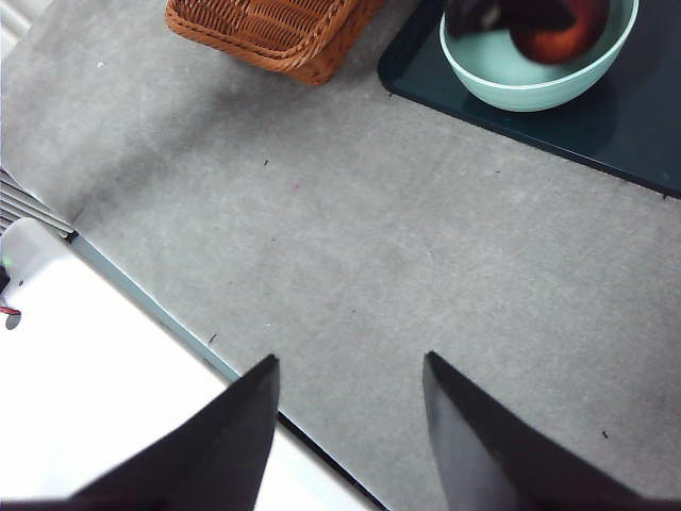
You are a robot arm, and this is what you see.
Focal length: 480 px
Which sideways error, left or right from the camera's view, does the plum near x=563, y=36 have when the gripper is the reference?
right
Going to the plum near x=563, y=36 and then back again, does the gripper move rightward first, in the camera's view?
yes
